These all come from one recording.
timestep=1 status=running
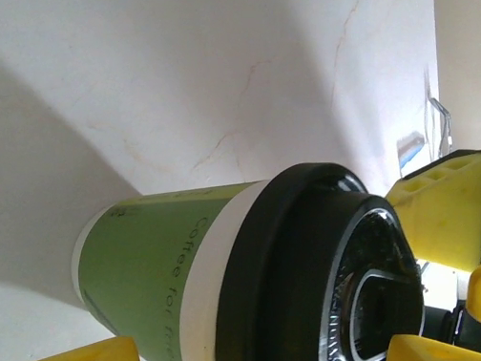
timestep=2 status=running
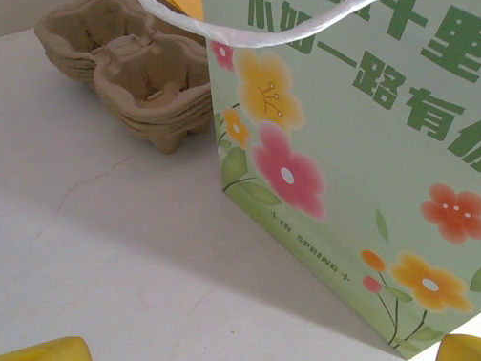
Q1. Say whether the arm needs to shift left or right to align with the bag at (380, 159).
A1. Right, as far as I can tell.

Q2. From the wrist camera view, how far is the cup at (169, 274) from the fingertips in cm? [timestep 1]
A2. The gap is 3.4 centimeters.

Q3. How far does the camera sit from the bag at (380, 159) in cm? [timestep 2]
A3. Somewhere near 17.2 centimeters.

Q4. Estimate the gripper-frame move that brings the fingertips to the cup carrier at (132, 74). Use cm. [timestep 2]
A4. Move 12.2 centimeters to the left, 4.0 centimeters up and 30.8 centimeters forward.

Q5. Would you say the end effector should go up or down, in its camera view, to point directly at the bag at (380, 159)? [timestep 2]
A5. Up, in its own frame.

